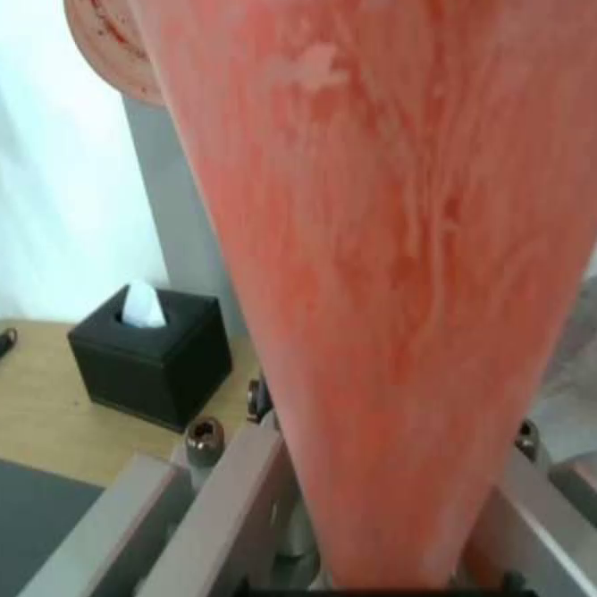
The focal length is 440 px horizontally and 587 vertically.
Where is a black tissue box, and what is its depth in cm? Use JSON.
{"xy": [156, 374], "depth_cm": 55.5}
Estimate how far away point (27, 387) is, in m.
0.746
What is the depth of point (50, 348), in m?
0.829
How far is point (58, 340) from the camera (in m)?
0.846
